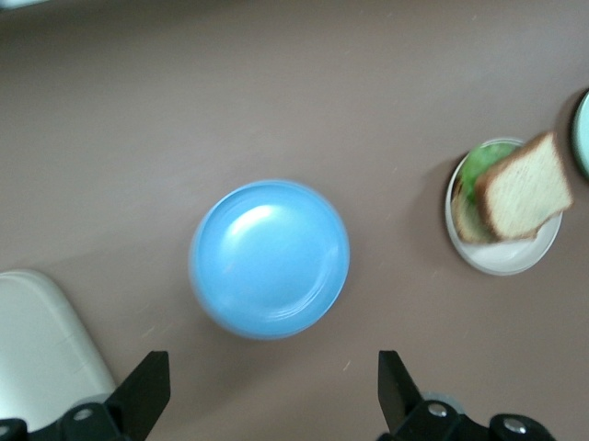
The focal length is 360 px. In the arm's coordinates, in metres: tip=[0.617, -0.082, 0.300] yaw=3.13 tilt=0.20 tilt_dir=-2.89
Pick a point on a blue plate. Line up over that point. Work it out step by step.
Blue plate: at (269, 259)
Where the gripper would land: (245, 264)
Offset right in the image ≈ 0.031 m
Offset up in the image ≈ 0.005 m
Image right, in the arm's axes = (cos(yaw), sin(yaw)) = (cos(3.13), sin(3.13)) = (-1.000, 0.012)
Image up, in the arm's axes = (-sin(yaw), cos(yaw)) = (-0.012, -1.000)
Move = offset right × image right + offset up × image up = 0.031 × (-1.000, 0.012) + 0.005 × (-0.012, -1.000) = (-0.031, -0.005) m
New position = tip + move = (0.617, -0.082) + (-0.031, -0.005) = (0.586, -0.087) m
Length of the move = √((-0.031)² + (-0.005)²) = 0.031 m
Lined up already (within 0.02 m)? 0.031 ≥ 0.02, so no
